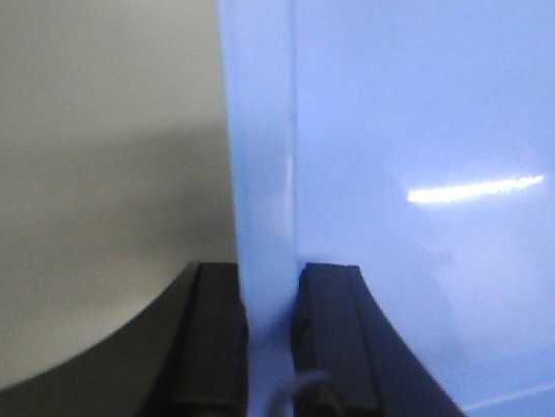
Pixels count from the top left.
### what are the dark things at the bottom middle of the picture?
they're the black fingers of the gripper.

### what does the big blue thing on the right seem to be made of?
smooth plastic, by the look of it

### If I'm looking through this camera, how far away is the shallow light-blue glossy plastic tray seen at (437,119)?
Depth: 0.158 metres.

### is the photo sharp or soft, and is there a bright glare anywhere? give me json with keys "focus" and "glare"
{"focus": "soft", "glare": true}

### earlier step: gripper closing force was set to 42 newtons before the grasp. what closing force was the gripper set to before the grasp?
it was set to 42 newtons.

